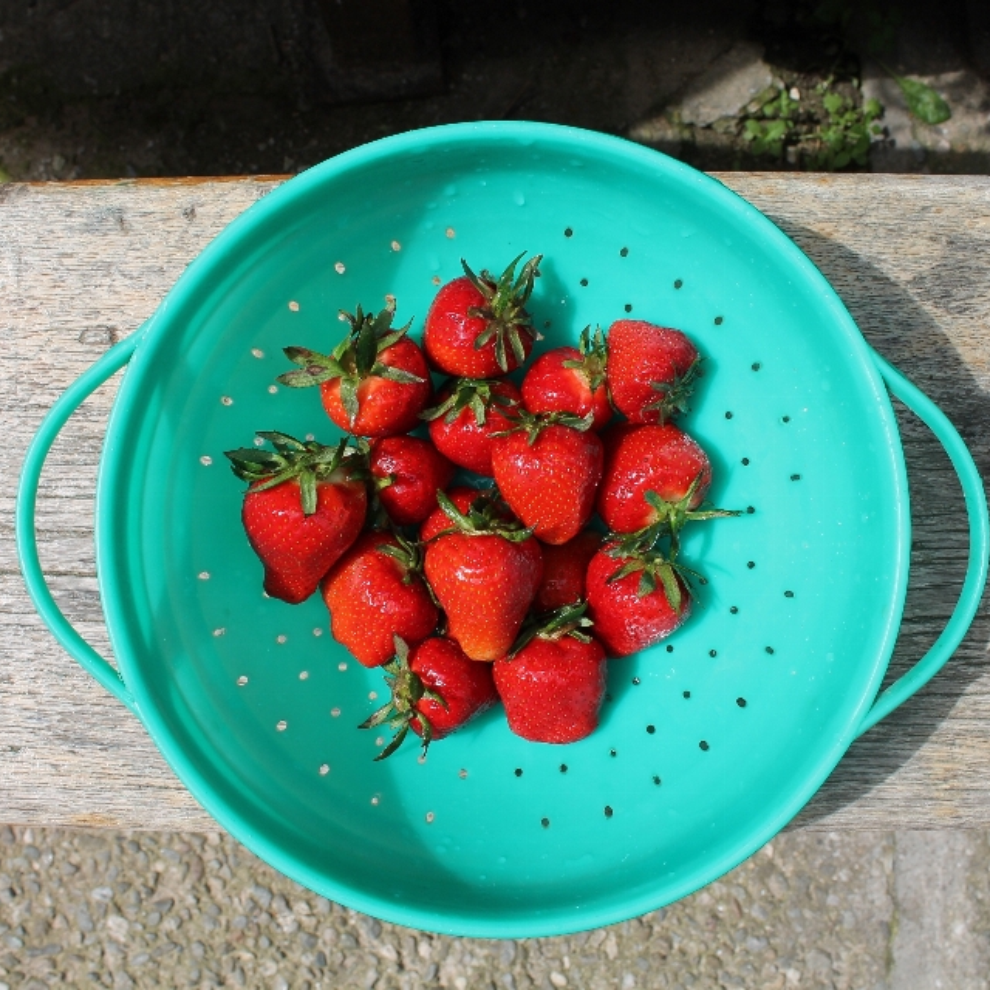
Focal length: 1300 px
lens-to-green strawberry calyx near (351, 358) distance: 394 mm.
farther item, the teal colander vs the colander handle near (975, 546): The teal colander.
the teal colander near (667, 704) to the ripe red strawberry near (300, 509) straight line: 144 mm.
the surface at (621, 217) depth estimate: 418 mm.
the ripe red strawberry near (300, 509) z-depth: 394 mm.
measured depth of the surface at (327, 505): 397 mm.
